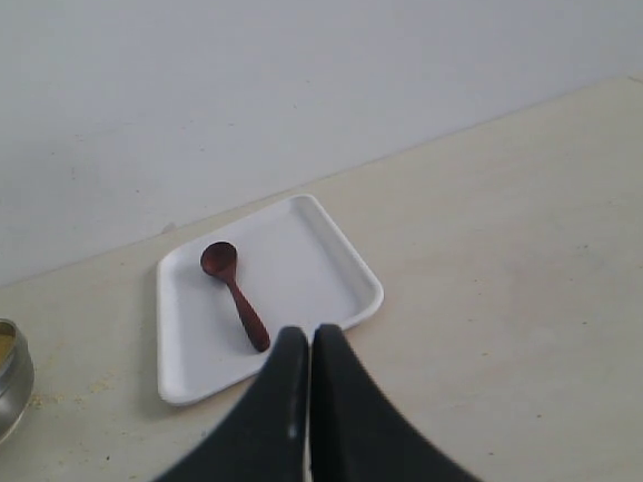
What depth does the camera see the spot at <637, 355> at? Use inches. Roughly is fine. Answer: 13
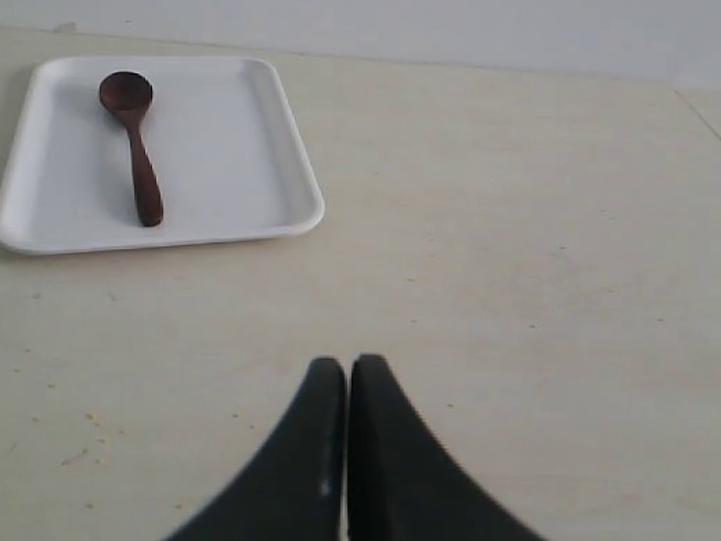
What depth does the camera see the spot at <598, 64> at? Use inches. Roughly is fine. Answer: 26
